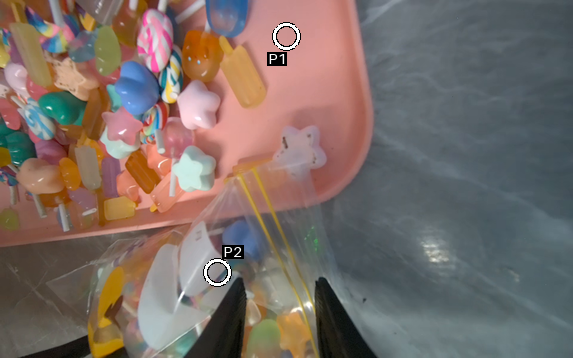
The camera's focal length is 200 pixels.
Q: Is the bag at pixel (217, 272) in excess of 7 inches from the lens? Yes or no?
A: no
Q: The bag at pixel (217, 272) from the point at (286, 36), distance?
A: 4 inches
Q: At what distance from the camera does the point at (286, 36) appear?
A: 4 inches
